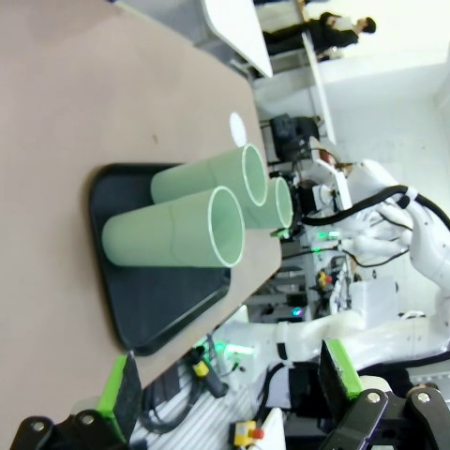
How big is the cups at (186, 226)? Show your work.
Actual size: about 17.3 cm
Endpoints: (103, 226), (244, 226)
Apparent size = 244 - 103 = 141 px
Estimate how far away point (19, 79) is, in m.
0.315
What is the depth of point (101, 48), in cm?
43.8
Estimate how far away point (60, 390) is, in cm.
32.2
